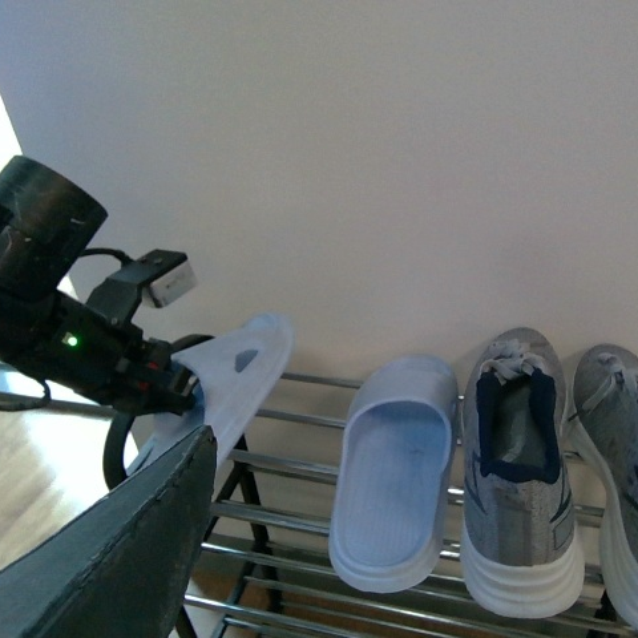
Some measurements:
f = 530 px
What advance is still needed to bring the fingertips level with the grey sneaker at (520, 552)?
Roughly 131 millimeters
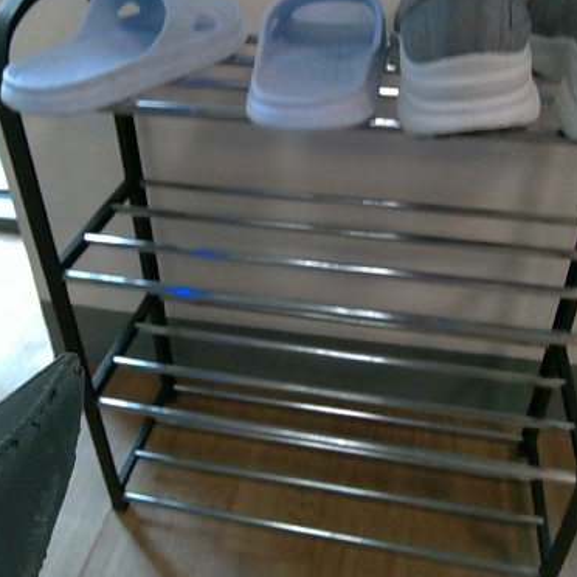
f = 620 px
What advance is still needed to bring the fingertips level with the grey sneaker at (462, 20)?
Roughly 271 millimeters
